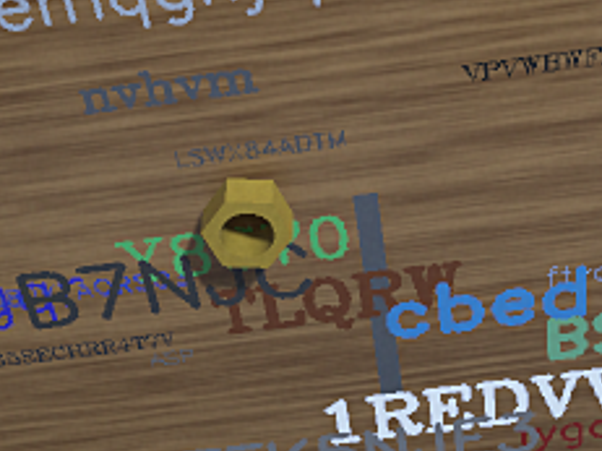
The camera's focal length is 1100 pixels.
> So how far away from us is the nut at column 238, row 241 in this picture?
18.2 cm
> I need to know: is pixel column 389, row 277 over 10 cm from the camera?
yes
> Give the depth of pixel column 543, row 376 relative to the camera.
20.5 cm
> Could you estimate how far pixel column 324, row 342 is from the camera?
19.9 cm
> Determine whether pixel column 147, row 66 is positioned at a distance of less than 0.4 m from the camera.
yes
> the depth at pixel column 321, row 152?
17.5 cm
